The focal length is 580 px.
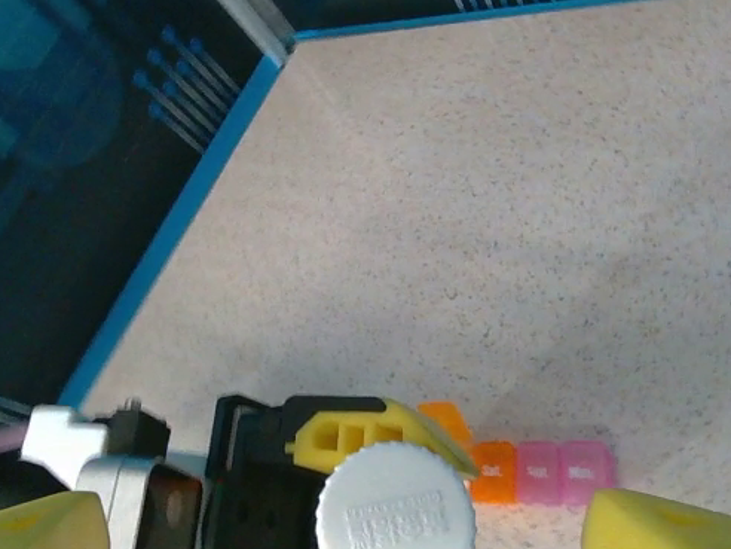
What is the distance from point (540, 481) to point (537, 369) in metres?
0.088

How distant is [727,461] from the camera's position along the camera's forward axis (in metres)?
0.343

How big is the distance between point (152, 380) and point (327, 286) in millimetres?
245

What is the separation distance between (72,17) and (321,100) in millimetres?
314

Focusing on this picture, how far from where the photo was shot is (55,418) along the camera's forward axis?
7.03 inches

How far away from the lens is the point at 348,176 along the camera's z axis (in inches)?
25.49

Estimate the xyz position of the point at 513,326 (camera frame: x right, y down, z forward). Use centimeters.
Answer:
(11.4, 4.1, 45.6)

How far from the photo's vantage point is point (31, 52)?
663mm

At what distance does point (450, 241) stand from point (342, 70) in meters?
0.342

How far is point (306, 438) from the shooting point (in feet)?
0.678

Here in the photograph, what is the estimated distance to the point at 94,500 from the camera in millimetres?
86

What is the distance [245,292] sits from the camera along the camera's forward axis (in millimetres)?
641

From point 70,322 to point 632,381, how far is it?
0.671m

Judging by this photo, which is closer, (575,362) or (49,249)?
(575,362)

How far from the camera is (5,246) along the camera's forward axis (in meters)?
0.673

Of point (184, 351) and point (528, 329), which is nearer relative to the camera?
point (528, 329)

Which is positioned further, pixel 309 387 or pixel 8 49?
pixel 8 49

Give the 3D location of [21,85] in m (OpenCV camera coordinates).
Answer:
(-0.399, -0.219, 0.660)

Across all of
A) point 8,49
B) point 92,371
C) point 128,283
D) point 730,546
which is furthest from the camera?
point 128,283

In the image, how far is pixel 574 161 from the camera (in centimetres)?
50.3

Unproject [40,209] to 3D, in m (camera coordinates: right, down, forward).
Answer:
(-0.400, -0.081, 0.697)

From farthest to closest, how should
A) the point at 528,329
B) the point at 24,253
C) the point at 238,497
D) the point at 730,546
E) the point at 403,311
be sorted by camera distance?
the point at 24,253 > the point at 403,311 > the point at 528,329 > the point at 238,497 > the point at 730,546

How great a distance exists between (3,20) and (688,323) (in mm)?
735
